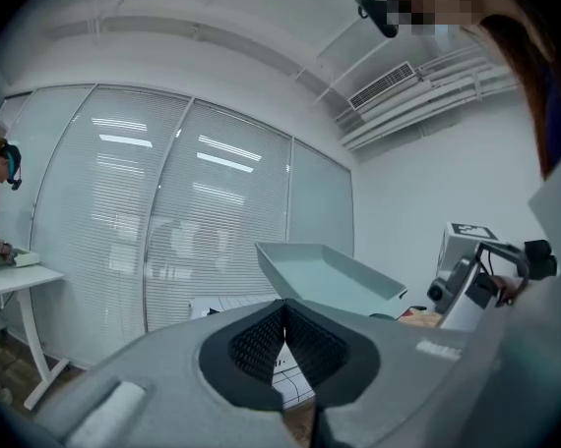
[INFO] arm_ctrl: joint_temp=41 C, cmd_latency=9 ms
<question>How far from the camera would you say point (253,284) is (cm)?</question>
<answer>111.7 centimetres</answer>
<question>Of point (328,97) and the point seen at (329,277), which sits deeper in the scene?</question>
<answer>point (328,97)</answer>
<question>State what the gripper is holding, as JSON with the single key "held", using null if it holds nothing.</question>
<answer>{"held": null}</answer>
<question>depth from camera for point (156,272)
Give it in cm.</question>
<answer>80.5 centimetres</answer>
<question>Is point (211,220) nearer than 51 centimetres to the camera or not?</question>
<answer>no</answer>
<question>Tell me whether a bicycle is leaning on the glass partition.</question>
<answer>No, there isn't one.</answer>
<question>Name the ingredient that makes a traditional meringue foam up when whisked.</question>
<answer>Egg whites</answer>
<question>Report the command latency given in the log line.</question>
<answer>9 ms</answer>
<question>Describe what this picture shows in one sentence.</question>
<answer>A wide-angle view from a gripper with dark jaws shows a pale, shallow tray in a white room with glass partitions and blinds, with other equipment at the right.</answer>
